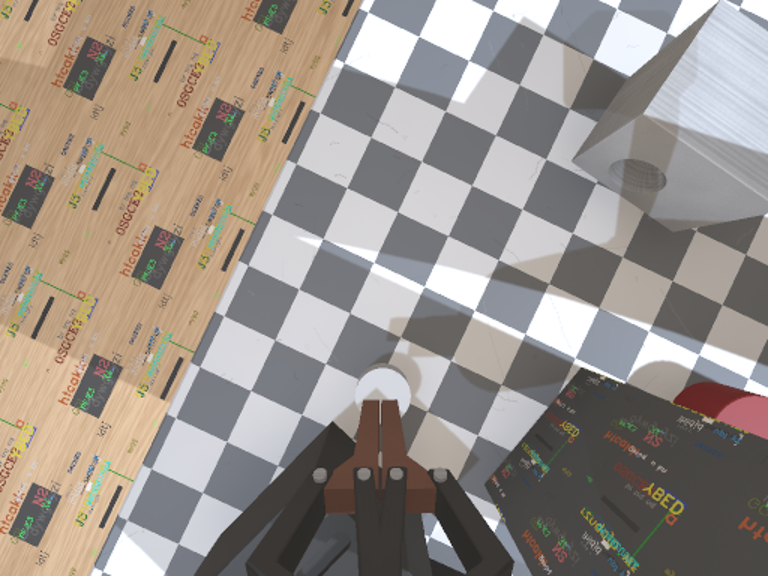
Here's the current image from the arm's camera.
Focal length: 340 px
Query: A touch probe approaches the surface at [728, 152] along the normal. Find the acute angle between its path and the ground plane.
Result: About 90°
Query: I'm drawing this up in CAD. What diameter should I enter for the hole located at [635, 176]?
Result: About 2.8cm
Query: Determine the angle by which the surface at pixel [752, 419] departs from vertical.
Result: About 90°
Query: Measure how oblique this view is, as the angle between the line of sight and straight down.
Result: About 1°
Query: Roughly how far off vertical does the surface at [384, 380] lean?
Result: About 90°
